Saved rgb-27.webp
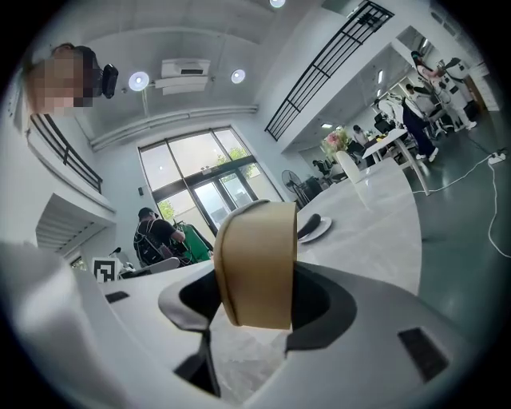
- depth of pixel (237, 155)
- 4.09 m
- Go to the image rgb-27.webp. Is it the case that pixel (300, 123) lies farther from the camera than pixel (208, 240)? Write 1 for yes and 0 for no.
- 1
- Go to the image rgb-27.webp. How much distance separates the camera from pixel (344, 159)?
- 0.54 m
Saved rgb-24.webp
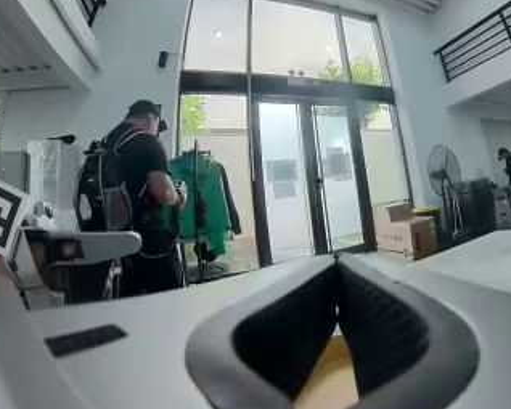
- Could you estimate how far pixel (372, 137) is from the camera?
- 3.39 m
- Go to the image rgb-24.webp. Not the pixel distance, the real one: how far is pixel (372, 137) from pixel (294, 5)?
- 2.65 m
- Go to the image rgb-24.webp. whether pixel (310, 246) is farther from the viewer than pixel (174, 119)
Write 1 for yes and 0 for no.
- 1
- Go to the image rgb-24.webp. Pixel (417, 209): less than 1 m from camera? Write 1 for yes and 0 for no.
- 0
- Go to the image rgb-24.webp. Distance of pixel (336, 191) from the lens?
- 3.30 m
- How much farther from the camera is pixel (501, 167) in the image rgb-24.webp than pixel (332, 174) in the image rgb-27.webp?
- 0.80 m
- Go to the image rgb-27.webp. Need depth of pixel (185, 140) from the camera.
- 3.38 m
